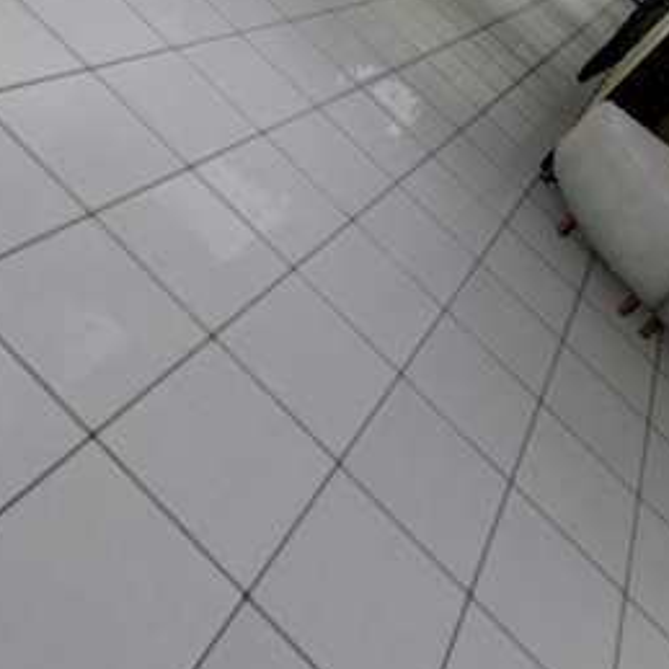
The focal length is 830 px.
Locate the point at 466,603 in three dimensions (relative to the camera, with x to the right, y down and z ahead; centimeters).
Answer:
(37, 69, 243)

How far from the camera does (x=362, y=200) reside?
337 cm

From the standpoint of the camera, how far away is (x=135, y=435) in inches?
83.3

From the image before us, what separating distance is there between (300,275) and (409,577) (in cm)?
100

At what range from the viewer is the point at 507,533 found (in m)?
2.70

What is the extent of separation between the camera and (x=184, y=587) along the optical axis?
1977mm

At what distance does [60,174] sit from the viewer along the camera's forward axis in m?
2.46

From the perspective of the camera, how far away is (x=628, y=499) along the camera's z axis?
10.5 ft

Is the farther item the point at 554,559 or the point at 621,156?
the point at 621,156

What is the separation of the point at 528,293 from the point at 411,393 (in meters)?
1.16

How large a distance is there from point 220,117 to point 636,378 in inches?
87.4

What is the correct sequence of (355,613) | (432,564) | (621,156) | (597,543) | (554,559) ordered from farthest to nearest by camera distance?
(621,156)
(597,543)
(554,559)
(432,564)
(355,613)

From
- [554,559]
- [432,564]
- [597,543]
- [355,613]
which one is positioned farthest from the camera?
[597,543]

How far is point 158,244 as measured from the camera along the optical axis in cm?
253

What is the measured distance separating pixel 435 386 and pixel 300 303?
56cm

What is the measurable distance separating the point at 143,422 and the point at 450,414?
1.12 m

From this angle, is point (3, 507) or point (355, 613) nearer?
point (3, 507)

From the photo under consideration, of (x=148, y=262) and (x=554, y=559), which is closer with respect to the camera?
(x=148, y=262)

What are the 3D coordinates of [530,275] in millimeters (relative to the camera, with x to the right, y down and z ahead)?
(928, -296, 3855)

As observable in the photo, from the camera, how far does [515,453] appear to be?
9.71 ft

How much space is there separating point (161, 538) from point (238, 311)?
30.0 inches

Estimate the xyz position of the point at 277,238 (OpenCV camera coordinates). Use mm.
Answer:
(-191, -348, 2884)

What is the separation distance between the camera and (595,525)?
2986 mm
